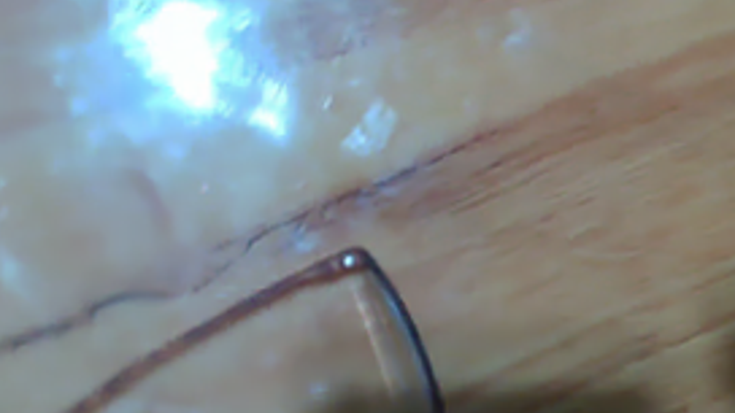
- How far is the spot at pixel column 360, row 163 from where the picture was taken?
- 35.0 centimetres
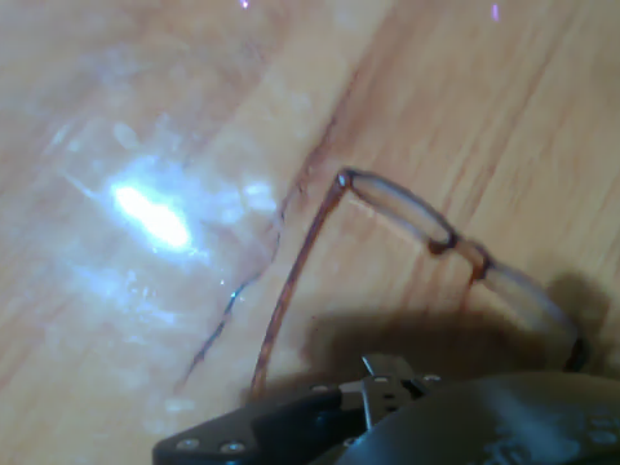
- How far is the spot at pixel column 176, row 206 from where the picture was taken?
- 30.3 centimetres
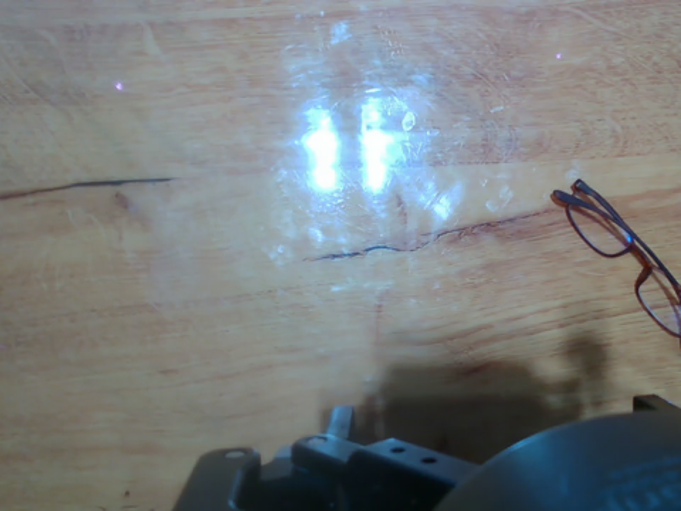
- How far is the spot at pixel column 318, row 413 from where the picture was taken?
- 43.2 centimetres
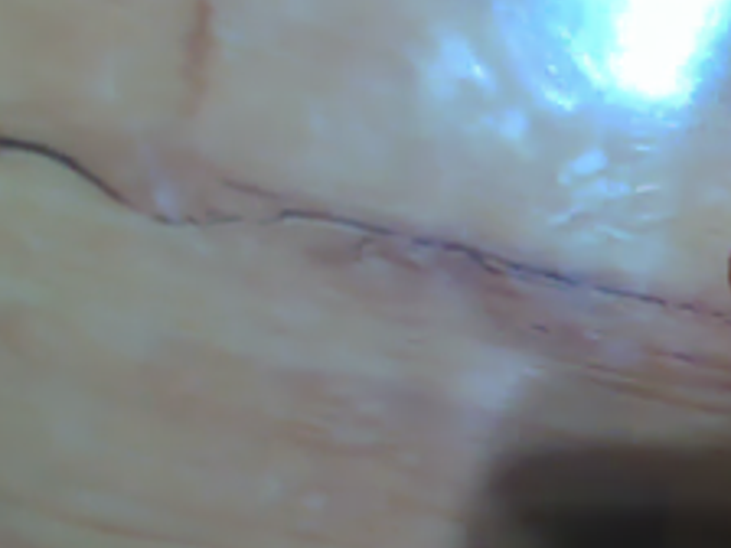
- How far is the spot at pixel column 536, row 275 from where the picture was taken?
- 25.7 centimetres
